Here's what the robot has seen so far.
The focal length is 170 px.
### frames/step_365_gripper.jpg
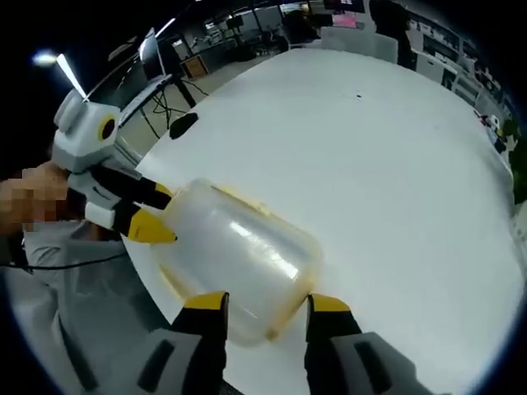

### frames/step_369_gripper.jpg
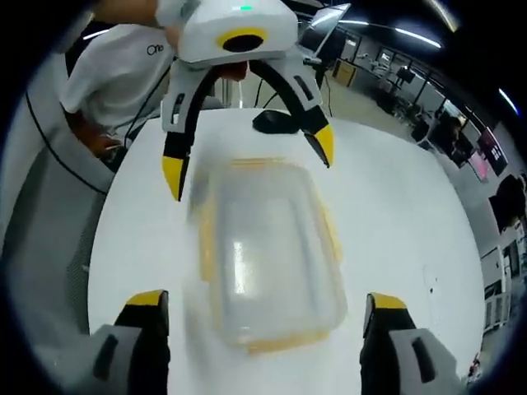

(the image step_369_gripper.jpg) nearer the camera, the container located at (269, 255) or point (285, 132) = container located at (269, 255)
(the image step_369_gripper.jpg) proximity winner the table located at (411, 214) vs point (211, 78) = point (211, 78)
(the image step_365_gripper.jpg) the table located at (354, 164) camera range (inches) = 9.0
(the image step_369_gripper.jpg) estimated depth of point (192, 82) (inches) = 4.1
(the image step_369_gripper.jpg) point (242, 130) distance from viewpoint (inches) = 13.1
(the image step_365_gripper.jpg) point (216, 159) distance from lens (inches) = 12.3
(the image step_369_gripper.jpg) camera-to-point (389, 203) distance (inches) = 11.1
